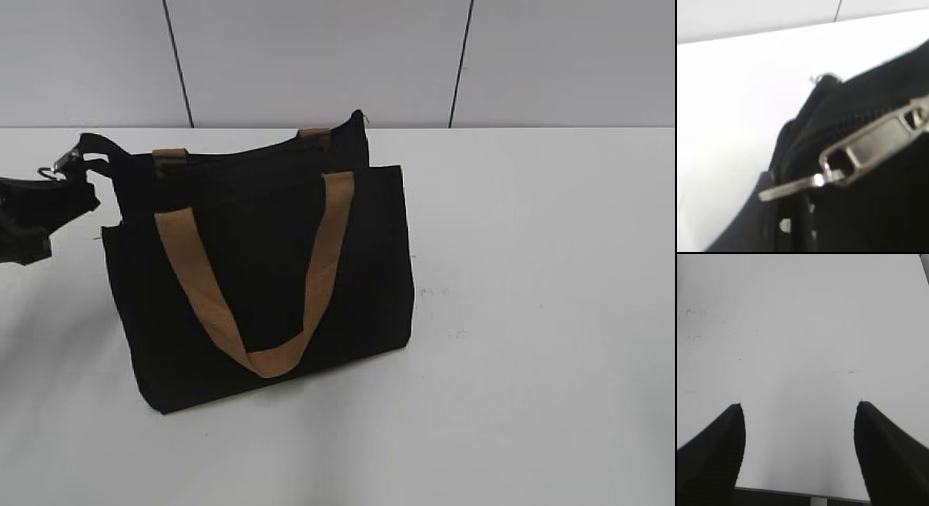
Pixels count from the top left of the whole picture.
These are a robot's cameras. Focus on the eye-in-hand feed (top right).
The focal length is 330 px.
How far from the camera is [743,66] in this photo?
1.445ft

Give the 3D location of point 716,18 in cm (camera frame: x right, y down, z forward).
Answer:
(-12.2, -15.2, 46.0)

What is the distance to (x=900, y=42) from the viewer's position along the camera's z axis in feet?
1.874

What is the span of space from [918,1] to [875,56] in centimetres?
24.4

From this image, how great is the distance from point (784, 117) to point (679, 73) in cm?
14.3

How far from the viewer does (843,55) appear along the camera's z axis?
1.666 ft

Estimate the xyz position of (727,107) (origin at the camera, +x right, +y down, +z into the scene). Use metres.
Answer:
(-0.085, -0.021, 0.377)

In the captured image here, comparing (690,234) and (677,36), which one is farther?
(677,36)

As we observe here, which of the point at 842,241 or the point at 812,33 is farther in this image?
the point at 812,33

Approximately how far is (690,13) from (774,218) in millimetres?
414

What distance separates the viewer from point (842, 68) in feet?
1.582

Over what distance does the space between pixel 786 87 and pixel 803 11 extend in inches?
7.14

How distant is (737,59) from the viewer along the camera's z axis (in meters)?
0.449

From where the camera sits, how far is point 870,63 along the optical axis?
19.86 inches

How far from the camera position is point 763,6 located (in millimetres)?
492

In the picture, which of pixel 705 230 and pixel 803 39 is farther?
pixel 803 39

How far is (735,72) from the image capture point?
1.406 feet
